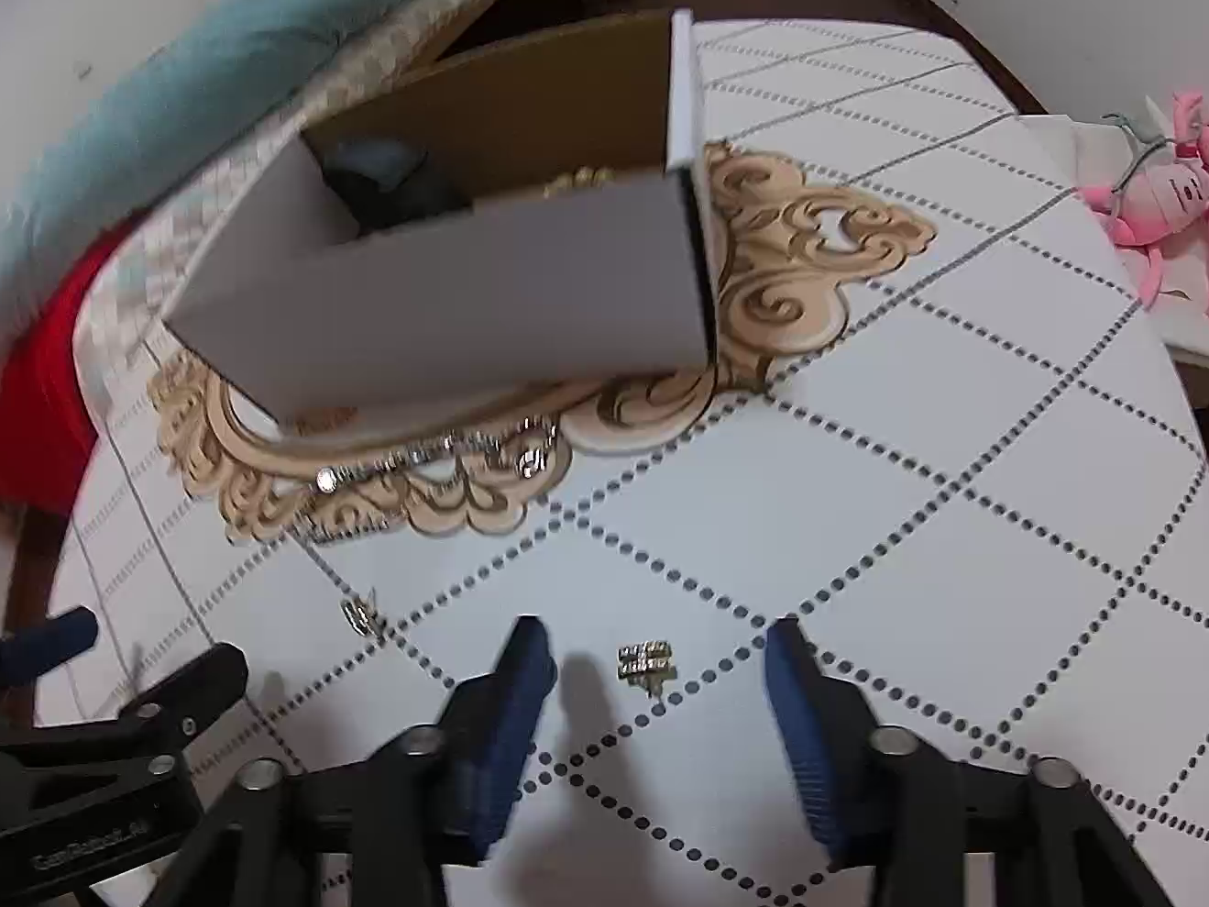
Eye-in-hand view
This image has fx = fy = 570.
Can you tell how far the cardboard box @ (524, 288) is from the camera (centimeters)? Roughly 13.5 centimeters
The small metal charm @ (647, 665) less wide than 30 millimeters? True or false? True
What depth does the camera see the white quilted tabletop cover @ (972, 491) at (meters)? Roughly 0.137 meters
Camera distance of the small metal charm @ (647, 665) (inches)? Roughly 5.3 inches
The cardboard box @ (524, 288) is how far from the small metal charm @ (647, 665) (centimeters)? Roughly 9.9 centimeters
